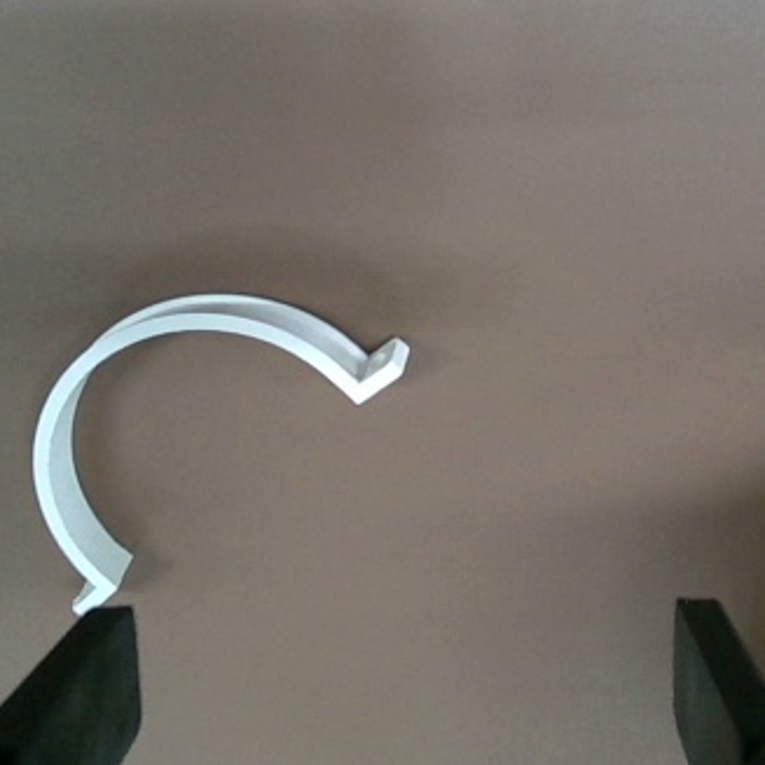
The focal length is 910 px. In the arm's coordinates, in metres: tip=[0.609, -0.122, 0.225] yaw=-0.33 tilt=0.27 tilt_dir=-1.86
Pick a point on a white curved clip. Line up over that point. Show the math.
White curved clip: pixel (104, 370)
Going straight down, the gripper lands at: (434, 235)
Error right in the picture ≈ -0.146 m
Error up in the picture ≈ -0.057 m
Picture right, in the arm's axes = (cos(yaw), sin(yaw)) = (cos(-0.33), sin(-0.33)) = (0.946, -0.324)
Picture up, in the arm's axes = (-sin(yaw), cos(yaw)) = (0.324, 0.946)
Move = error right × picture right + error up × picture up = -0.146 × (0.946, -0.324) + (-0.057) × (0.324, 0.946) = (-0.157, -0.007) m
New position = tip + move = (0.609, -0.122) + (-0.157, -0.007) = (0.452, -0.129) m
Length of the move = √((-0.157)² + (-0.007)²) = 0.157 m
Lined up already (within 0.02 m)? 0.157 ≥ 0.02, so no
